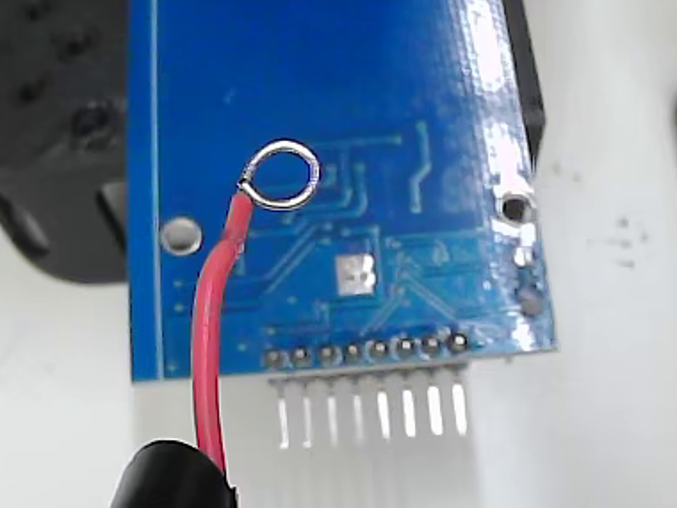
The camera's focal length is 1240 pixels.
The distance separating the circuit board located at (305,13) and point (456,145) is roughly 4.8 centimetres.
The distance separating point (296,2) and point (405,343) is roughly 8.6 centimetres.
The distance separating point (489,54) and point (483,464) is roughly 10.8 centimetres.
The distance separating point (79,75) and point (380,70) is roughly 7.0 centimetres.
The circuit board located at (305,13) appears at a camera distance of 27.6 centimetres.
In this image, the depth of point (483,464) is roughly 31.2 centimetres.
